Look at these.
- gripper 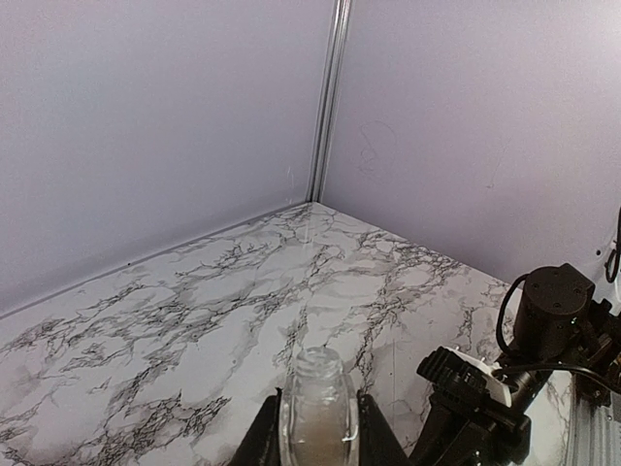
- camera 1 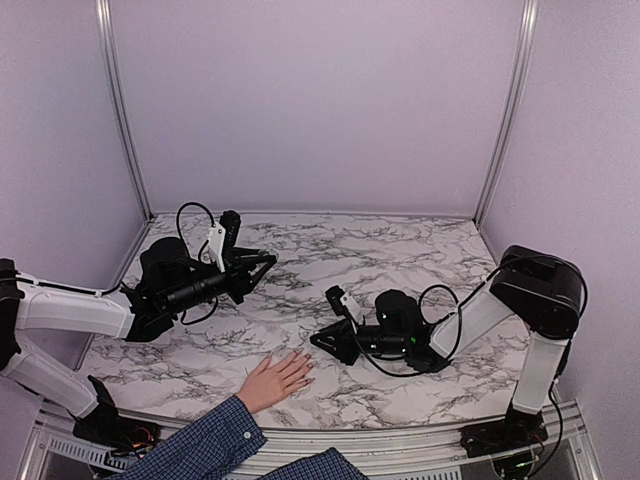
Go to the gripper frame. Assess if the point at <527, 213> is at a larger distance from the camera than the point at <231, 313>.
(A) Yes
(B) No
A
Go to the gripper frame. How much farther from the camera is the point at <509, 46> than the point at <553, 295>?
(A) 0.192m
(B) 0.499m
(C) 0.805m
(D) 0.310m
D
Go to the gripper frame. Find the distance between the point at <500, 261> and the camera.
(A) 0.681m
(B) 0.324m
A
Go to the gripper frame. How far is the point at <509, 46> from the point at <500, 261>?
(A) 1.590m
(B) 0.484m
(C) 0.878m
B
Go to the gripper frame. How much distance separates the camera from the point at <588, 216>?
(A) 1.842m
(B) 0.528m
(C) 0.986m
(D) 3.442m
B
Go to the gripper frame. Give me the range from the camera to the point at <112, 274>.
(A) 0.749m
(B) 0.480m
B
